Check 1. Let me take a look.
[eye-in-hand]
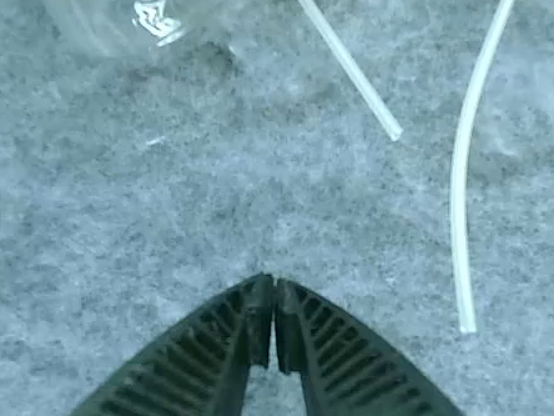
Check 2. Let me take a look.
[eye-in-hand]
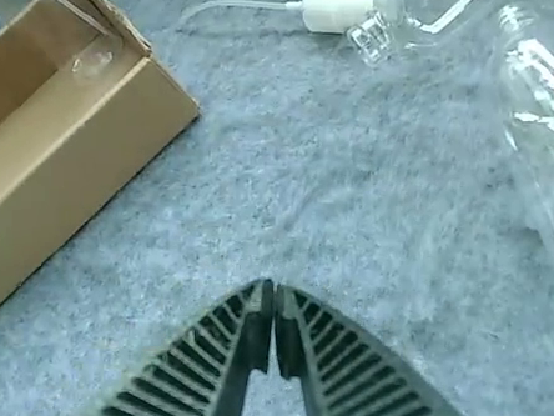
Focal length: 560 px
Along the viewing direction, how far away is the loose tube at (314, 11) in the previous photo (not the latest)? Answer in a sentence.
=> The loose tube at (314, 11) in the previous photo (not the latest) has a depth from the camera of 14.3 cm.
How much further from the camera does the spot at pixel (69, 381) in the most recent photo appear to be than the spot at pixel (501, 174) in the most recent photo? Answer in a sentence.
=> The depth offset of the spot at pixel (69, 381) in the most recent photo relative to the spot at pixel (501, 174) in the most recent photo is 5.4 cm.
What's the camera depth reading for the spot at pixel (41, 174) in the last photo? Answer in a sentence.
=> The photo places the spot at pixel (41, 174) in the last photo at a depth of 25.2 cm.
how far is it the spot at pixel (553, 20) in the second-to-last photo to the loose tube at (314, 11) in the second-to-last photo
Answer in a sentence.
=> A straight line from the spot at pixel (553, 20) in the second-to-last photo to the loose tube at (314, 11) in the second-to-last photo would be 6.1 cm long.
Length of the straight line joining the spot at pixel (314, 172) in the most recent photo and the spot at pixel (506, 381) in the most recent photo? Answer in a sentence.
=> distance from the spot at pixel (314, 172) in the most recent photo to the spot at pixel (506, 381) in the most recent photo is roughly 10.6 cm
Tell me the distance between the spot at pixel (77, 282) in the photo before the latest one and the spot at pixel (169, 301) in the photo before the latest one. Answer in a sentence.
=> The real-world distance between the spot at pixel (77, 282) in the photo before the latest one and the spot at pixel (169, 301) in the photo before the latest one is approximately 2.3 cm.
